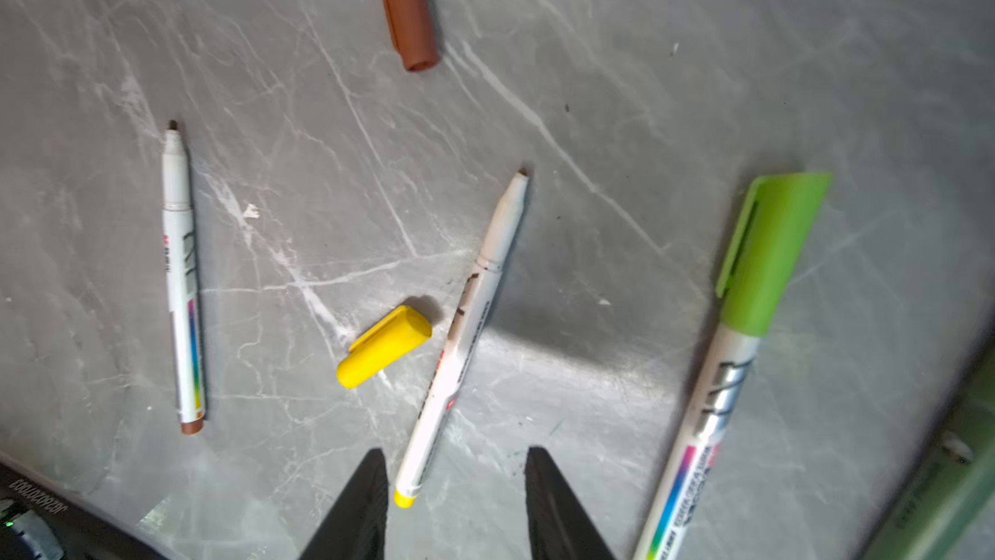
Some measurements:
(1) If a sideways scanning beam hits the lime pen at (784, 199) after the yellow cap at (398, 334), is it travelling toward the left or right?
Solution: Right
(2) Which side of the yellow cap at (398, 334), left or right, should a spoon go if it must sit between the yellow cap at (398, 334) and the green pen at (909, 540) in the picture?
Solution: Right
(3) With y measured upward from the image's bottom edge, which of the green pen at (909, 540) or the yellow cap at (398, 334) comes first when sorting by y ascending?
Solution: The green pen
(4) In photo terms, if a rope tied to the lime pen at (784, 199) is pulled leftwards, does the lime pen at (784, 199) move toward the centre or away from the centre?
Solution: Toward the centre
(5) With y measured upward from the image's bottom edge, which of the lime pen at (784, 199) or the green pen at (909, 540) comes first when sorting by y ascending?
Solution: The green pen
